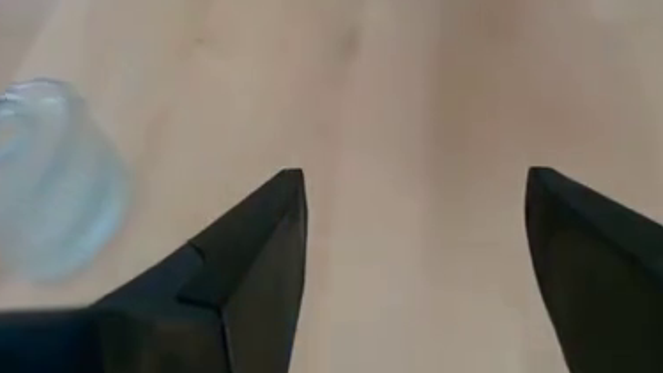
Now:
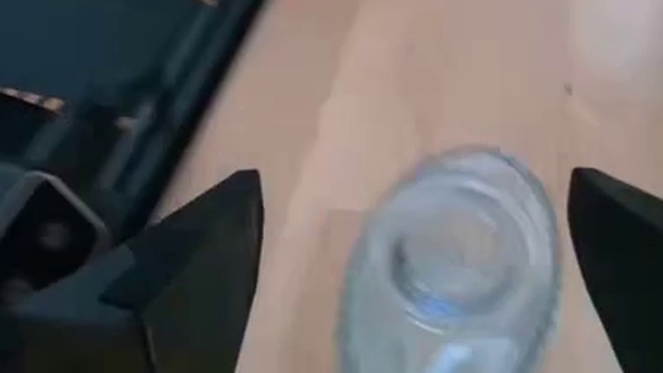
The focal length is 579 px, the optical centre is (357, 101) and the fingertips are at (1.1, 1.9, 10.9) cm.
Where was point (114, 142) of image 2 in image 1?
out of view
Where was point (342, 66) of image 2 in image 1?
[49, 21]
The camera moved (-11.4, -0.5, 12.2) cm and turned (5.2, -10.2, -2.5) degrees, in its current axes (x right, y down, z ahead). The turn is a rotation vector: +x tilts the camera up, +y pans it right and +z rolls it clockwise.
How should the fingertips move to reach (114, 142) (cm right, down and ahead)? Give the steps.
In image 1: out of view, so can't triangulate
Depth by eye ~ 21.7 cm
Right of the camera = (x - centre x) * depth / focal length = (114 - 357) * 21.7 / 579 = -9.1 cm
Down from the camera = (y - centre y) * depth / focal length = (142 - 101) * 21.7 / 579 = 1.5 cm
From the fingertips = (right, down, depth) - fingertips = (-9.1, 1.5, 21.7) - (1.1, 1.9, 10.9) = (-10.2, -0.4, 10.8) cm
Is that point where the fingertips would close? no
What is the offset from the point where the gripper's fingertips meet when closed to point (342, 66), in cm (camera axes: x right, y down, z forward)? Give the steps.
In image 1: (49, 21)
Lens distortion: small
With the camera's turn undone = (49, 21) rotated by (-5.2, 10.2, 2.5) degrees = (175, 68)
Parallax in x = 175 - 342 = -167 px
Pixels from centre = 175 - 357 = -182 px
Depth = (focal length * move right - pixels from centre * move ahead) / parallax = (579 * (-11.4) - (-182) * 12.2) / (-167) = (-6600.6 - (-2220.4)) / (-167) = -4380.2 / (-167) = 26.2 cm
Right of the camera = (x - centre x) * depth / focal length = (342 - 357) * 26.2 / 579 = -0.7 cm
Down from the camera = (y - centre y) * depth / focal length = (66 - 101) * 26.2 / 579 = -1.6 cm
From the fingertips = (right, down, depth) - fingertips = (-0.7, -1.6, 26.2) - (1.1, 1.9, 10.9) = (-1.8, -3.5, 15.3) cm
Is that point where the fingertips would close? no
